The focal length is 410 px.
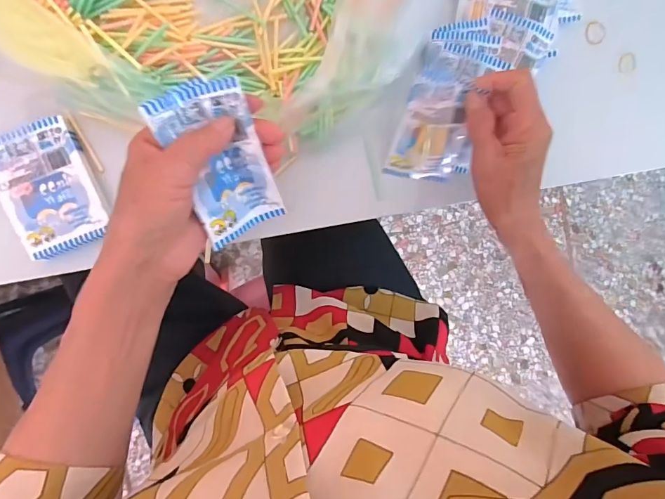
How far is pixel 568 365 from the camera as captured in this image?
35.9 centimetres

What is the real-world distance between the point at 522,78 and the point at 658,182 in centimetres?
130.6

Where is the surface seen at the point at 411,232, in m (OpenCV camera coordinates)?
(0.218, -0.047, 1.116)

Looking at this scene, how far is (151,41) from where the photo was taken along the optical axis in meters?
0.338

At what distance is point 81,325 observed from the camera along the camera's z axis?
254 mm

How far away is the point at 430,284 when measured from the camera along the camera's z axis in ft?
3.707

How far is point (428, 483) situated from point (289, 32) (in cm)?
36.7

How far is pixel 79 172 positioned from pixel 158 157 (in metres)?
0.147

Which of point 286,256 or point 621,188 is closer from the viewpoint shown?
point 286,256

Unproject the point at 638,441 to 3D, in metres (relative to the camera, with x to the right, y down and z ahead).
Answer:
(0.208, 0.130, 0.272)

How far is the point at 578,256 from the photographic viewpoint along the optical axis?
1.224m

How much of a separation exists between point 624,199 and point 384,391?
1344mm

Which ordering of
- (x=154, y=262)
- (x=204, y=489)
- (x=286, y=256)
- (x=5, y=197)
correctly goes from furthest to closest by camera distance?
1. (x=286, y=256)
2. (x=5, y=197)
3. (x=154, y=262)
4. (x=204, y=489)

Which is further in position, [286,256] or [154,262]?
[286,256]

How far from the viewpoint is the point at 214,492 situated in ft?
0.733

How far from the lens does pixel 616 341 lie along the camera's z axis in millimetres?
322

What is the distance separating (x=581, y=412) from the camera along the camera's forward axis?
35.6 centimetres

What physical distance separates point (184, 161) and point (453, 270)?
99.9 cm

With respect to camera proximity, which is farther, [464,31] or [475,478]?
[464,31]

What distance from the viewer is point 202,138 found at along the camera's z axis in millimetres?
265

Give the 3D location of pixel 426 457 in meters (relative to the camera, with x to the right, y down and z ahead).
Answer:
(0.050, 0.110, 0.215)

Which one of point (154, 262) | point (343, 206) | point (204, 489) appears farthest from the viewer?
point (343, 206)

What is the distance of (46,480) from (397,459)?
0.706 ft
